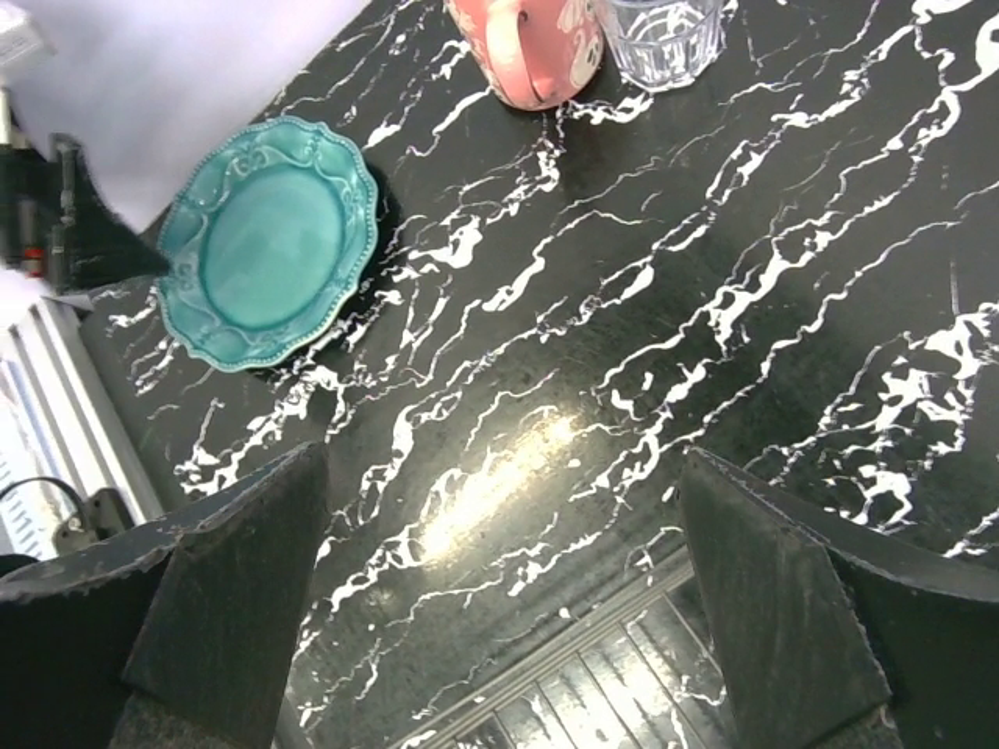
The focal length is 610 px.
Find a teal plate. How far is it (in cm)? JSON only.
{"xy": [269, 234], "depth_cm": 49.1}
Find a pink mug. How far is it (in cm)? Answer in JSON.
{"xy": [536, 47], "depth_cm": 36.5}
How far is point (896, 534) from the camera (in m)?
0.321
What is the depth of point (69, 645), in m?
0.062
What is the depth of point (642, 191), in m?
0.402
